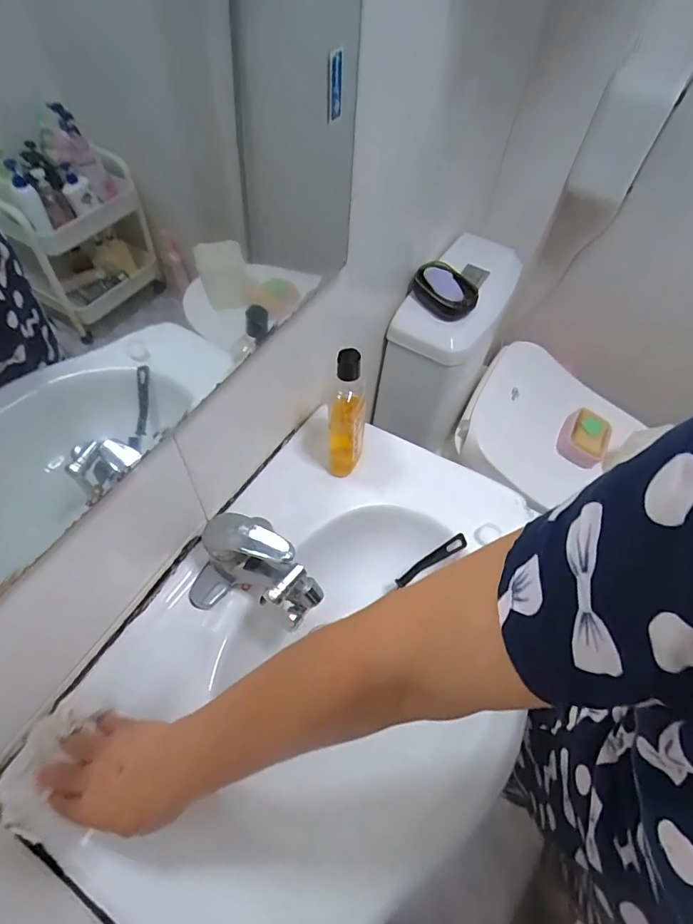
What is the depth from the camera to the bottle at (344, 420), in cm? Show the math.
Opposite edges: (346, 347), (346, 476)
Real size across the view ≈ 16.2 cm
Apparent size = 476 − 347 = 129 px
Focal length ≈ 470 px
Distance from the camera = focal length × real size ÷ apparent size = 470 × 16.2 ÷ 129 = 59.0 cm
